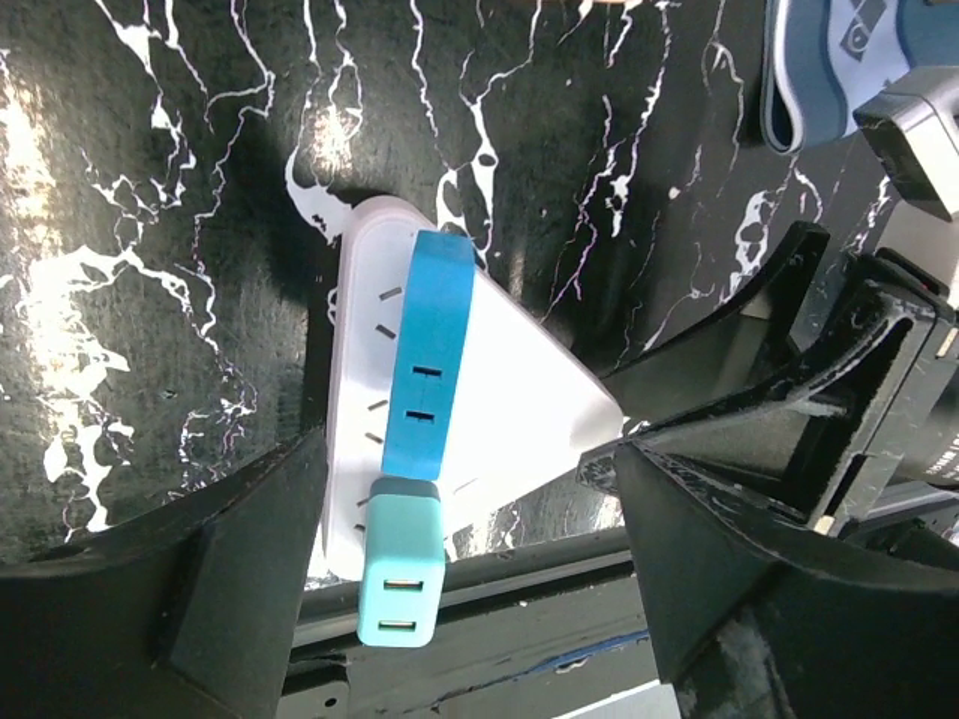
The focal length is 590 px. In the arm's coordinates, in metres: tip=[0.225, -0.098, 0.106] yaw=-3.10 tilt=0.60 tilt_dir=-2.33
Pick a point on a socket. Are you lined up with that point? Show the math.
Socket: at (517, 390)
Where the gripper would land if it went straight down: (395, 348)
Error right in the image ≈ 0.044 m
Error up in the image ≈ -0.022 m
Image right, in the arm's axes = (cos(yaw), sin(yaw)) = (cos(-3.10), sin(-3.10)) = (-0.999, -0.042)
Image up, in the arm's axes = (-sin(yaw), cos(yaw)) = (0.042, -0.999)
Move = error right × image right + error up × image up = 0.044 × (-0.999, -0.042) + (-0.022) × (0.042, -0.999) = (-0.045, 0.020) m
Target = tip + move = (0.225, -0.098) + (-0.045, 0.020) = (0.180, -0.078) m
Length of the move = √((-0.045)² + 0.020²) = 0.049 m
Lined up (within 0.02 m)? 0.049 ≥ 0.02, so no
